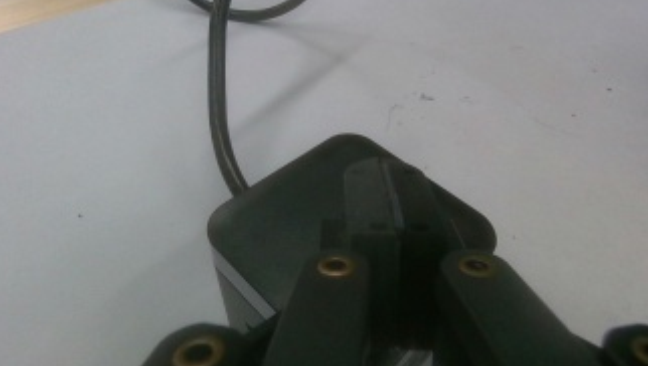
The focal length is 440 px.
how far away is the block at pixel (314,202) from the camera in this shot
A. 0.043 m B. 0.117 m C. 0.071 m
B
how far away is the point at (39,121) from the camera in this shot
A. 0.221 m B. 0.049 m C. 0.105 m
A
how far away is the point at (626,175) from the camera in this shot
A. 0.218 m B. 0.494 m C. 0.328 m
A
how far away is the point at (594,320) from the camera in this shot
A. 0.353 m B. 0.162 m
B
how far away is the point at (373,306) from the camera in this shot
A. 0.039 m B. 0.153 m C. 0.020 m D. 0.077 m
D
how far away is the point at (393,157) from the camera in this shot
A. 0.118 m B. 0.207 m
A
